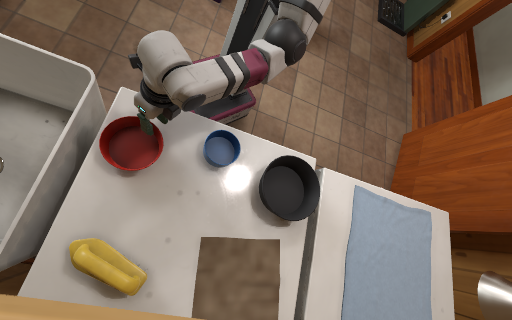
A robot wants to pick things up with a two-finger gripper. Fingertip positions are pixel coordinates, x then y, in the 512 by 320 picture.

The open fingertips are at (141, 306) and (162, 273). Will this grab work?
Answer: No

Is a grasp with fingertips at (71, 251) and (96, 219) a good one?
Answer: No

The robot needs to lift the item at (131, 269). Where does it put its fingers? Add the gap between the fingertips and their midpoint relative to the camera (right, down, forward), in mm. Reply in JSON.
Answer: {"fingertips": [[84, 281], [117, 249]], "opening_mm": 71, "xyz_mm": [-298, 204, 448]}

